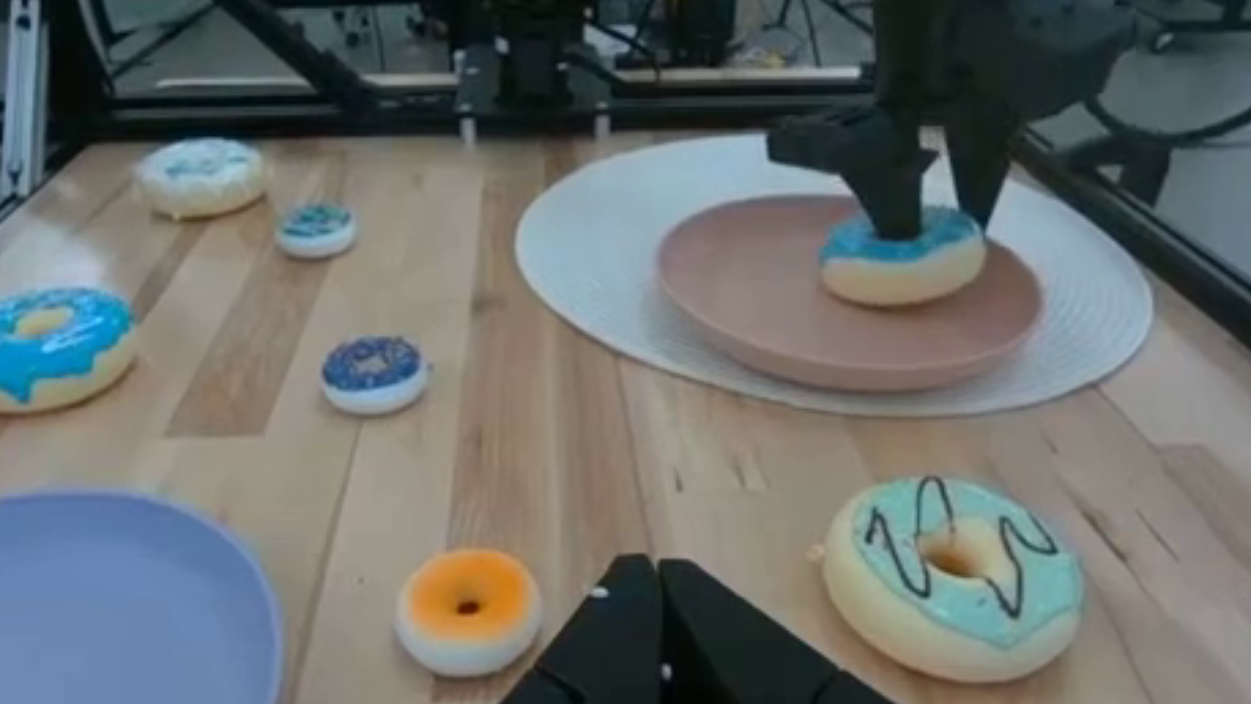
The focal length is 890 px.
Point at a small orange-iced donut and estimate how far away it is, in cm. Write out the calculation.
Pixel: (472, 601)
Endpoints: (398, 613), (540, 613)
Span in pixels = 540 − 398 = 142 px
Physical span ≈ 4.7 cm
Depth = focal length × physical span / span in pixels = 890 × 4.7 / 142 = 29.5 cm
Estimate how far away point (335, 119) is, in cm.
71.3
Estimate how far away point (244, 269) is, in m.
0.528
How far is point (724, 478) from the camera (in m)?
0.371
